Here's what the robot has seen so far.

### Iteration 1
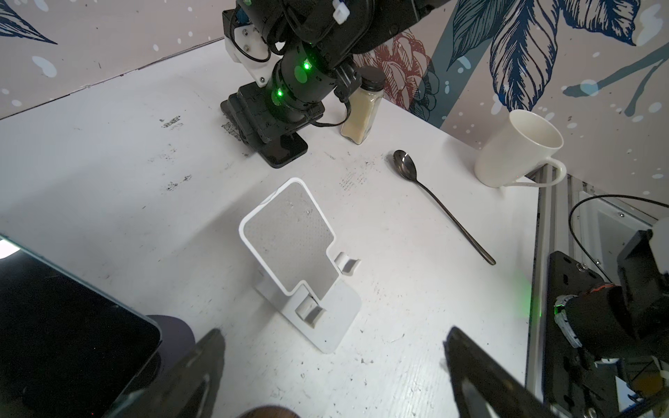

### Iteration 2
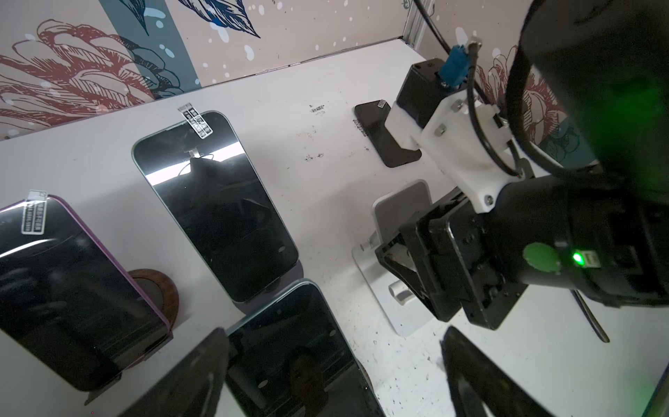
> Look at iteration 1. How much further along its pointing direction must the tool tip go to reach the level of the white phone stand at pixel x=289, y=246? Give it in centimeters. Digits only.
8.9

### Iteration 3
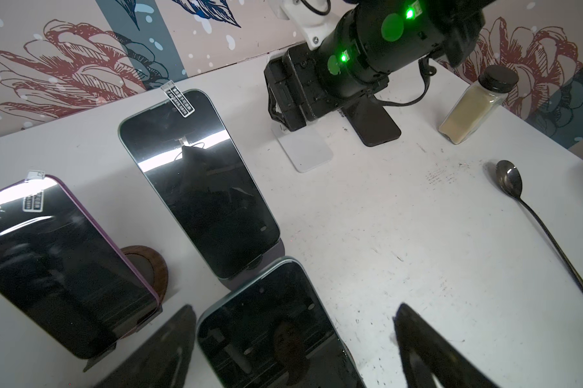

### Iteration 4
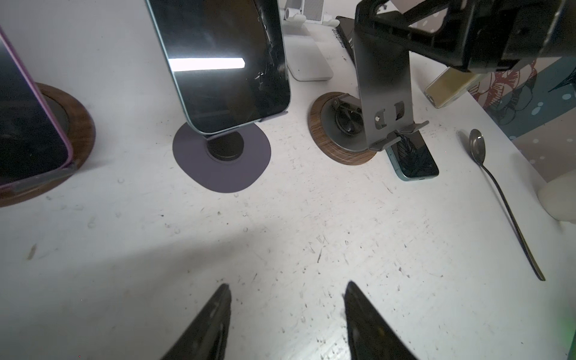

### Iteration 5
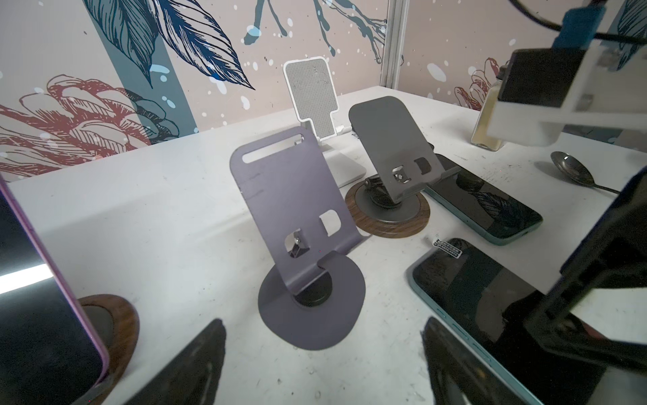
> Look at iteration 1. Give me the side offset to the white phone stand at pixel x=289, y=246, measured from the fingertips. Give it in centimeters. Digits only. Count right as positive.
-3.4
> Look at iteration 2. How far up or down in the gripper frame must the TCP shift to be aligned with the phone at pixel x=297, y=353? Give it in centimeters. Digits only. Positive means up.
-5.9
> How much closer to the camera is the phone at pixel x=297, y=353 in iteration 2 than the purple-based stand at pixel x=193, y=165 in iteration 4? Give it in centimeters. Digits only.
2.4
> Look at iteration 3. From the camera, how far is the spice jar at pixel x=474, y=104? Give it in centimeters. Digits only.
32.0
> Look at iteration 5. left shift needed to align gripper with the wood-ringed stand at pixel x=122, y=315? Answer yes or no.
Yes
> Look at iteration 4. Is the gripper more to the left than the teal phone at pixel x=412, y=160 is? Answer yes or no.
Yes
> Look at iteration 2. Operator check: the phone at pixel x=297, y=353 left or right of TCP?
left
